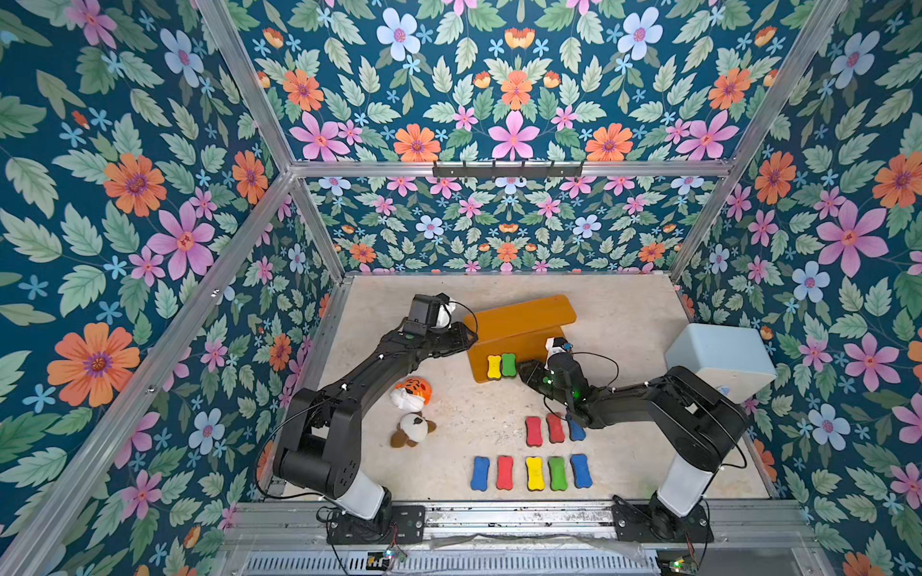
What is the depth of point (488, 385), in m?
0.966
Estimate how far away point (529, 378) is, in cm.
83.8
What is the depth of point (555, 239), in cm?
116.5
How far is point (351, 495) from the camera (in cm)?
55.0
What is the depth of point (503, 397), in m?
0.947
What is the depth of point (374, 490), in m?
0.630
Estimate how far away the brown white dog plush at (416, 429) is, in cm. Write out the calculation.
Opposite edges: (397, 429), (435, 429)
Actual size ≈ 9.1 cm
Size in pixels = 435 - 397 = 38 px
Focal length ≈ 350 px
Distance = focal length · actual size / size in pixels = 350 · 9.1 / 38 = 83.8 cm
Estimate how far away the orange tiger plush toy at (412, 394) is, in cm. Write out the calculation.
Opposite edges: (399, 407), (426, 381)
Actual size ≈ 9.0 cm
Size in pixels = √((426 - 399)² + (407 - 381)²) = 37 px
Distance = focal length · actual size / size in pixels = 350 · 9.0 / 37 = 85.1 cm
